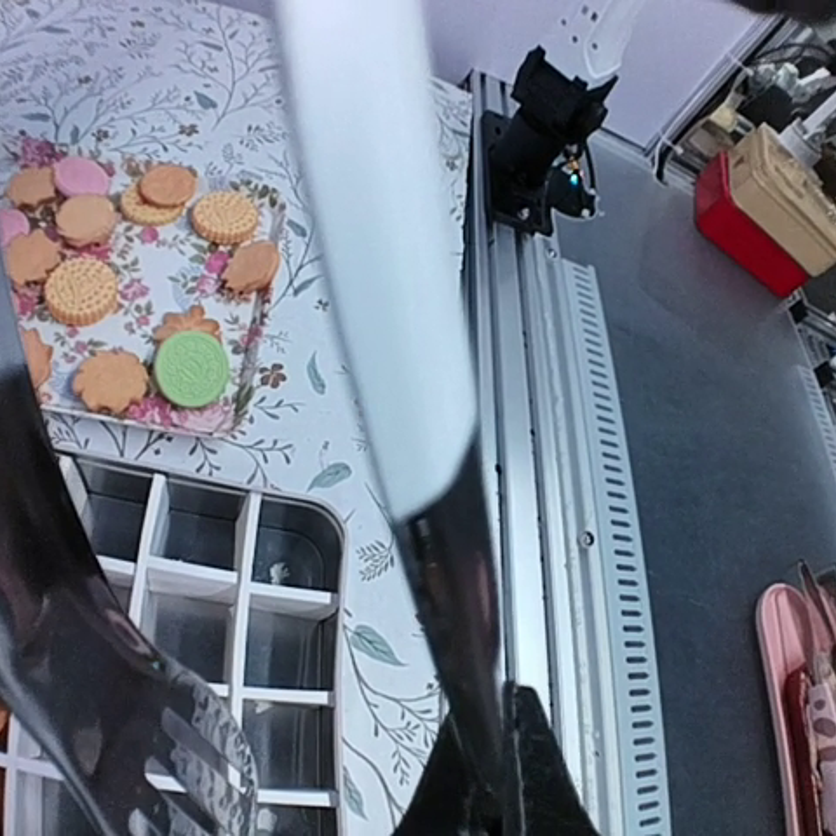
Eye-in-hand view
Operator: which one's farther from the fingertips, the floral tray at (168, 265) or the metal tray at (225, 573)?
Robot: The floral tray.
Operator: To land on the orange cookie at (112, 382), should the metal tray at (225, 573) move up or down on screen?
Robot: Up.
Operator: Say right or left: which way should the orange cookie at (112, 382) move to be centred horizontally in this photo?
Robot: Right.
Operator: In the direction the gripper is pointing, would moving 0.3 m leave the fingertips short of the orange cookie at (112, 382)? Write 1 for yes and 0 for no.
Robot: 0
